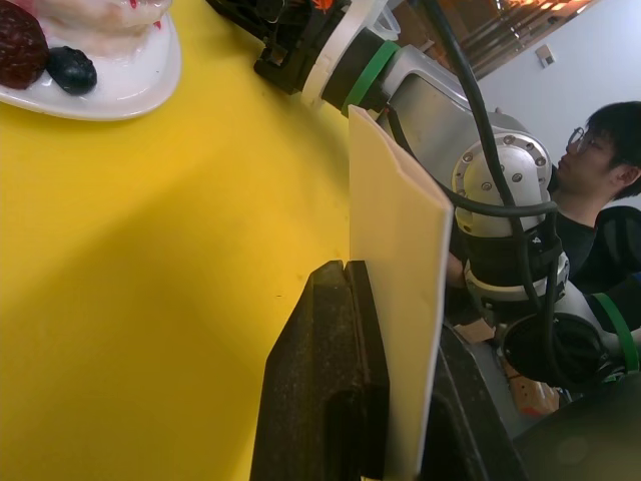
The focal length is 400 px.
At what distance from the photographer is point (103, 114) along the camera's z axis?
0.12 meters

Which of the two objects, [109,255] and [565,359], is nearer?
[109,255]

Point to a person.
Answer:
(601, 150)

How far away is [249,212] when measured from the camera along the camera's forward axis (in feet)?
0.56

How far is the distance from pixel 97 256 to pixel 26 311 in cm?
2.3

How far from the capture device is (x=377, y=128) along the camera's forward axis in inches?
2.78

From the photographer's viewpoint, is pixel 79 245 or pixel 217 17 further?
pixel 217 17

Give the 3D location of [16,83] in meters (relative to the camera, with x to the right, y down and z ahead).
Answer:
(-0.076, -0.039, 0.098)

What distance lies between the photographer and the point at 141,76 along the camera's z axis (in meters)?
0.14

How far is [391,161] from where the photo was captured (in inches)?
2.43

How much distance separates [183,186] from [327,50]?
0.13m

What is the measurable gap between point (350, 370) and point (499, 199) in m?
0.19

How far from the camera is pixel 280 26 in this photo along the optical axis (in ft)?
0.73

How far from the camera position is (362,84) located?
0.771 ft

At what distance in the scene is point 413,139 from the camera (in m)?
0.24

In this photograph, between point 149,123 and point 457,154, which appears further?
point 457,154

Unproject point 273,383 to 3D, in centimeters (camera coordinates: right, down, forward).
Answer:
(-0.7, 2.2, 6.1)

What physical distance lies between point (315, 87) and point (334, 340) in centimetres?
20.6
